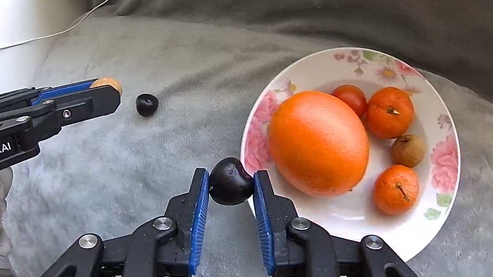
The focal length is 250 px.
> I'm trying to tell which is farther from the camera, the large orange at 320,148 or the floral plate.
The floral plate
> What is the depth value of the dark cherry at 229,180? A rough figure will do.
11 centimeters
> What's the minimum gripper opening that fits around the dark cherry at 229,180? A rough figure will do.
2 centimeters
